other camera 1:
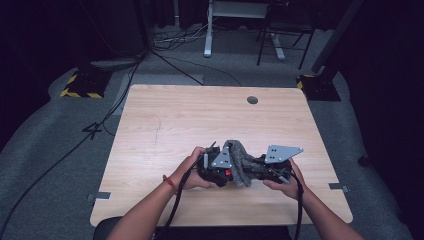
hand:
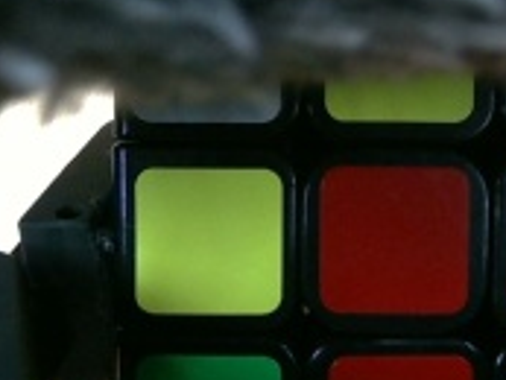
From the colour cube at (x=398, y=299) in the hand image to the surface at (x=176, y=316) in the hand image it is 2.6cm.
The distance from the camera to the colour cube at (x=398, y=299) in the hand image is 7.3cm.
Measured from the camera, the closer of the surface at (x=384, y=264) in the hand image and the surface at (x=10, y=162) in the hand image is the surface at (x=384, y=264) in the hand image.
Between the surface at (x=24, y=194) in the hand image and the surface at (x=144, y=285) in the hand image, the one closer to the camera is the surface at (x=144, y=285) in the hand image.
